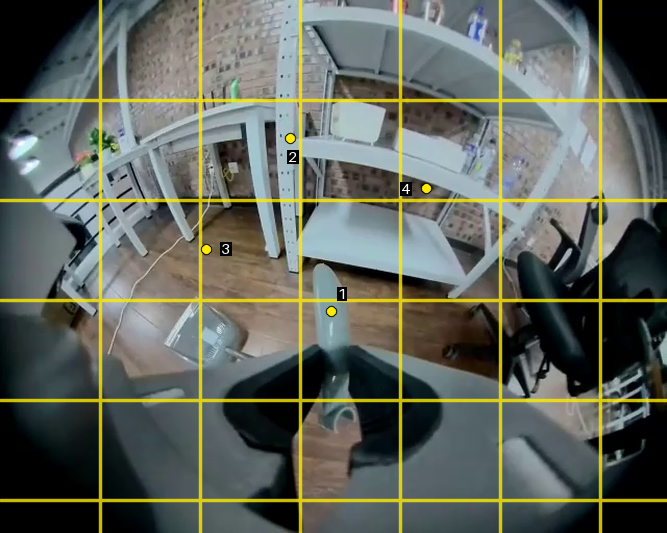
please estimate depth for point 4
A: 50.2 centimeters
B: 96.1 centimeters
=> B
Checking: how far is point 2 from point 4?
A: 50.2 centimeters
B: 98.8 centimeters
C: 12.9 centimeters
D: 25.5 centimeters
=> B
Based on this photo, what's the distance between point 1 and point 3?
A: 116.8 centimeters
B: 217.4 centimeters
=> A
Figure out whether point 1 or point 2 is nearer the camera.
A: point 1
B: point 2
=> A
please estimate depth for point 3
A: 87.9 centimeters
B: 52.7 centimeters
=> A
